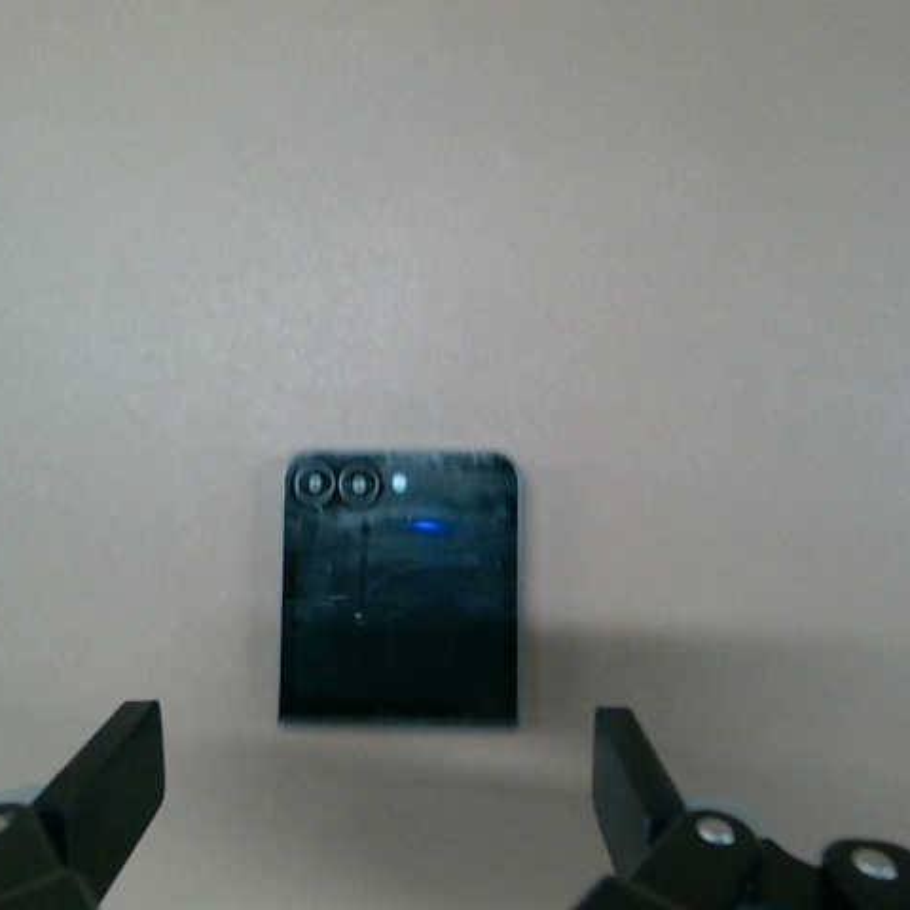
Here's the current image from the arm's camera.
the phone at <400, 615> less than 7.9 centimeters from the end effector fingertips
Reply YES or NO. YES
